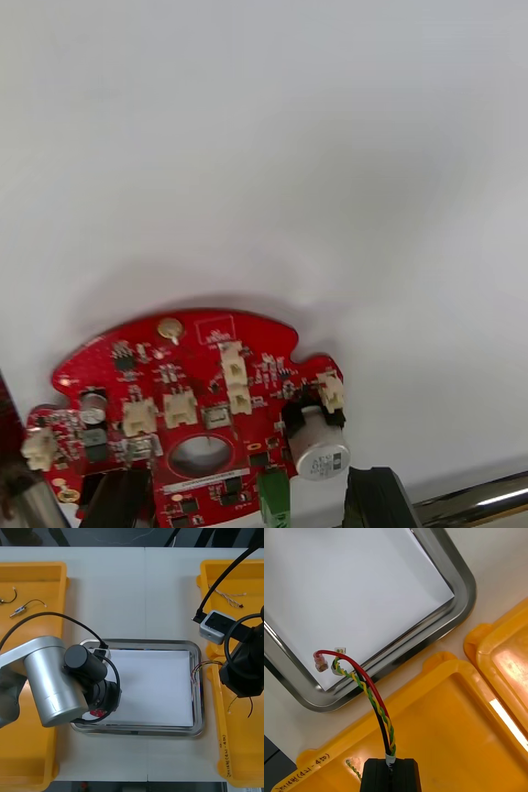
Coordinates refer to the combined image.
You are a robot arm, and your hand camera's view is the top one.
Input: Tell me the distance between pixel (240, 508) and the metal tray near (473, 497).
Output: 9.3 cm
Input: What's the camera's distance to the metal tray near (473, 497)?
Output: 16.7 cm
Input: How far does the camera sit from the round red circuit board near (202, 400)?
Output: 11.9 cm
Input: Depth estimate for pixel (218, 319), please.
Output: 11.0 cm
